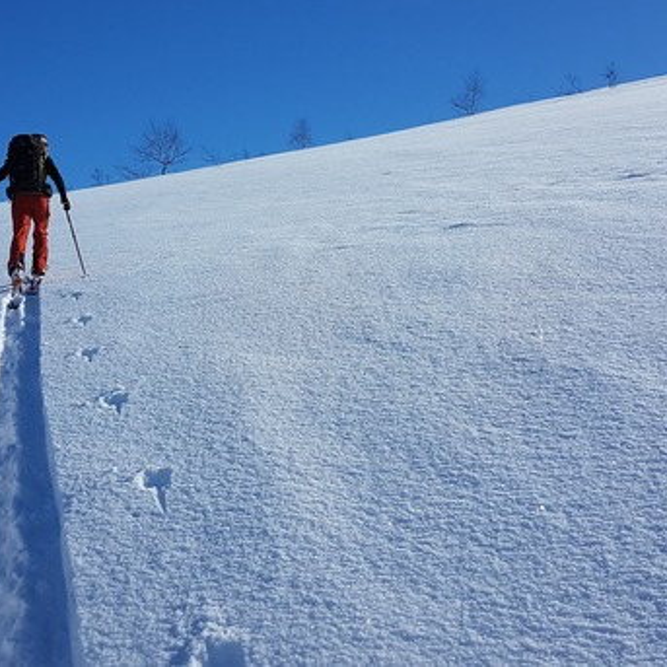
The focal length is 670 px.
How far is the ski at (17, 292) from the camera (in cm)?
594.9
